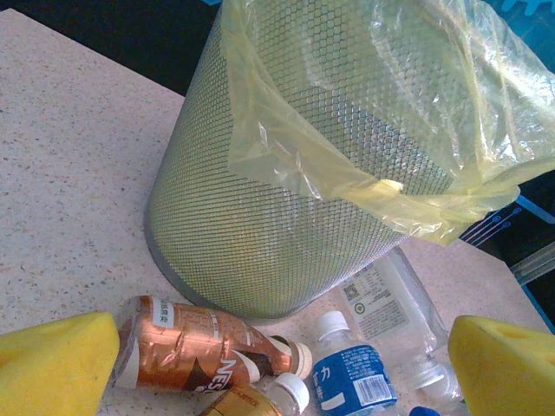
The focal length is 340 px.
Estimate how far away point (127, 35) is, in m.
0.475
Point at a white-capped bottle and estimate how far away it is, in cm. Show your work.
Location: (353, 386)
Edges: (313, 379), (376, 352)
Apparent size = √((376 − 313)² + (379 − 352)²) = 69 px
Actual size ≈ 6.0 cm
Distance = focal length × actual size / apparent size = 340 × 6.0 / 69 = 29.6 cm
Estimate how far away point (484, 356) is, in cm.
7.8
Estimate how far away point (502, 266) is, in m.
0.825
